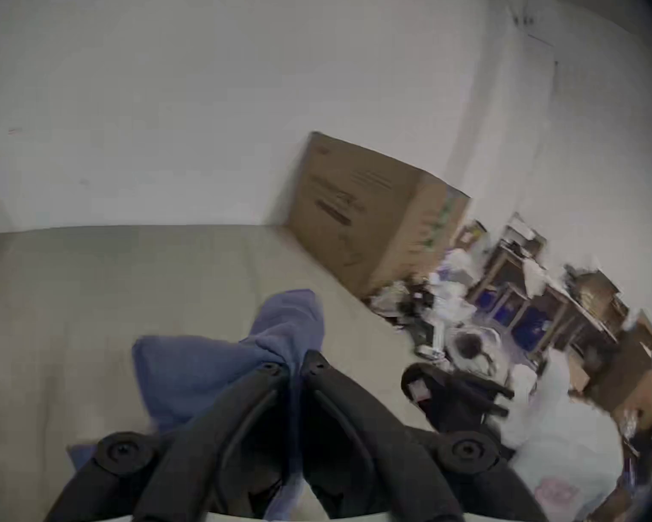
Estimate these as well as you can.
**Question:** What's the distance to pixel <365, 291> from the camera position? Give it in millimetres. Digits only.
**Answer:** 860

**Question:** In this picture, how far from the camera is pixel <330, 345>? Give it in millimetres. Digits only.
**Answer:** 624

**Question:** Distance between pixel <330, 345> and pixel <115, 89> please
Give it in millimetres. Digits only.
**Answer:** 1047

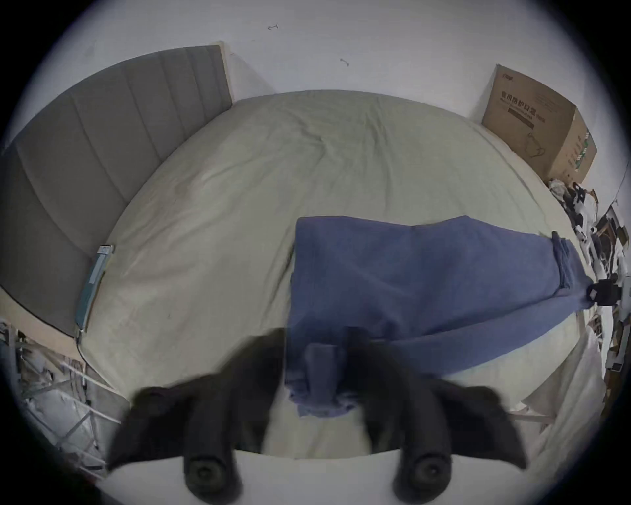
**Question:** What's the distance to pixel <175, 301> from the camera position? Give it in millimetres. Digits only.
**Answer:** 154

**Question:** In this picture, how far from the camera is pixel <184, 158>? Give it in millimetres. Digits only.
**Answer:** 341

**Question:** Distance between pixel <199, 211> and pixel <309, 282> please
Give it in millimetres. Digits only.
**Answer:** 188

